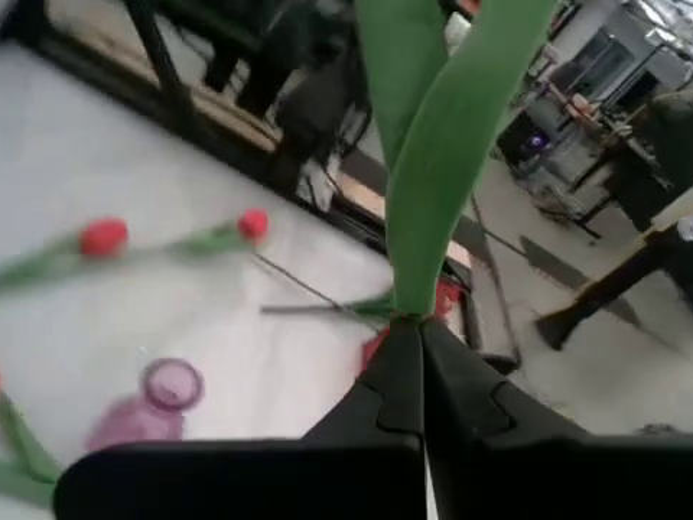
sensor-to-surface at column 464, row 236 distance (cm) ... 316.8
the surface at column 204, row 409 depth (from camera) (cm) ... 42.2
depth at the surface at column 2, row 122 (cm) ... 51.6
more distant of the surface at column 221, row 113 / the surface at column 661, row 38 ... surface at column 661, row 38
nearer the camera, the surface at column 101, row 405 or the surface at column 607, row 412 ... surface at column 101, row 405
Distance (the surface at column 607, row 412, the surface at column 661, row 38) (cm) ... 414.0
